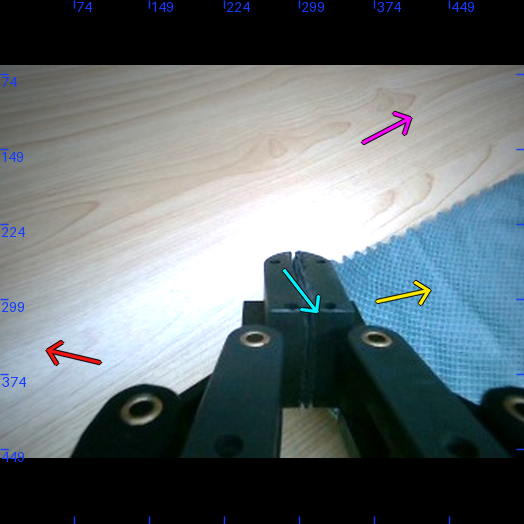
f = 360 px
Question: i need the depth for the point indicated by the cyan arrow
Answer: 0.084 meters.

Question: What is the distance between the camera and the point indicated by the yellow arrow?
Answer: 0.181 meters.

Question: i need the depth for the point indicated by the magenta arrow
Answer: 0.248 meters.

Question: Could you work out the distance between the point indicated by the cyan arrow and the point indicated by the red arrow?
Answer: 0.114 meters.

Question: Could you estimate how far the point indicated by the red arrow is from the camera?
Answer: 0.139 meters.

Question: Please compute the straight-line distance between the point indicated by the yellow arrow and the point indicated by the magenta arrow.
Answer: 0.134 meters.

